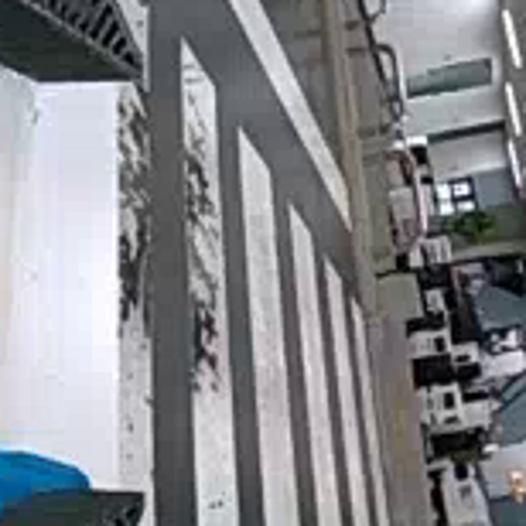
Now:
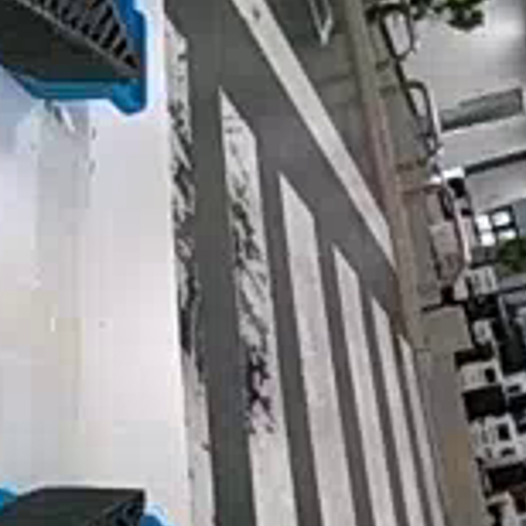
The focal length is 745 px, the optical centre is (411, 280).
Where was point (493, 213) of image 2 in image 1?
[453, 183]
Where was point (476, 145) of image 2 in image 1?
[441, 113]
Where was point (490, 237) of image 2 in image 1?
[448, 206]
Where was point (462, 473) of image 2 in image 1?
[406, 437]
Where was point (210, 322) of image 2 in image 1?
[159, 276]
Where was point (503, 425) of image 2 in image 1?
[449, 393]
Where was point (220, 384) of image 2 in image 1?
[166, 338]
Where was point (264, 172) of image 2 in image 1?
[223, 127]
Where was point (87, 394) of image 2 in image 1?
[19, 344]
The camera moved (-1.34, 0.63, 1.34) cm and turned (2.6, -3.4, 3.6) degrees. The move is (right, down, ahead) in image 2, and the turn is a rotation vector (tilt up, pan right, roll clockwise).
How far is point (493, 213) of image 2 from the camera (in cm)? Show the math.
Same point in image 1: (453, 183)
Lens distortion: small
Corrected for the turn = (453, 183) rotated by (-2.6, 3.4, -3.6) degrees = (492, 213)
Disparity in x = 492 - 493 = -1 px, too small to triangulate
Depth ~ 804.7 cm
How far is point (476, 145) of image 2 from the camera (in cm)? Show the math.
Same point in image 1: (441, 113)
Lens distortion: small
Corrected for the turn = (441, 113) rotated by (-2.6, 3.4, -3.6) degrees = (475, 145)
Disparity in x = 475 - 476 = -1 px, too small to triangulate
Depth ~ 805.3 cm
